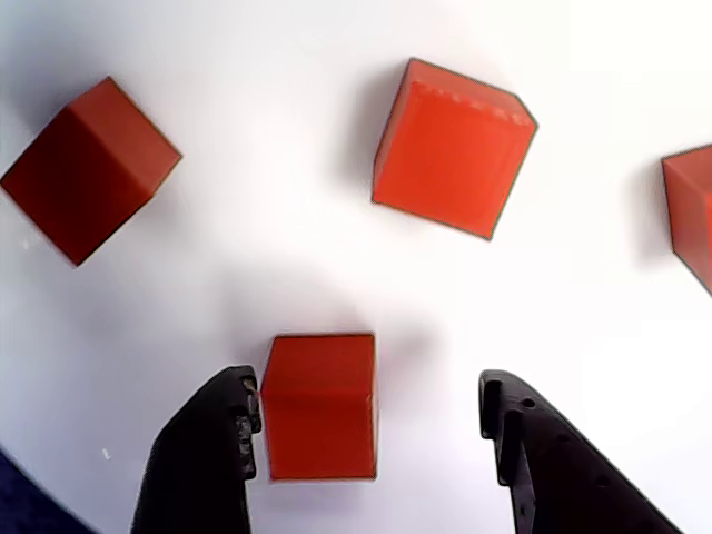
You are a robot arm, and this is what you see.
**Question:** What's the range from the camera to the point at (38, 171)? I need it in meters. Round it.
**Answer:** 0.08 m.

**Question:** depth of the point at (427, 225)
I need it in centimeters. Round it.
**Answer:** 11 cm.

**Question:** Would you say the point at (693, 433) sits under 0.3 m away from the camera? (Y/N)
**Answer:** Y.

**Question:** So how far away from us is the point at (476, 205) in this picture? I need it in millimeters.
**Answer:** 90 mm.

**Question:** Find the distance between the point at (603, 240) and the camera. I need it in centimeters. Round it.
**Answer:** 11 cm.

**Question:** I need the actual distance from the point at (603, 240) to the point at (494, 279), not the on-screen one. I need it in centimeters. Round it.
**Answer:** 2 cm.

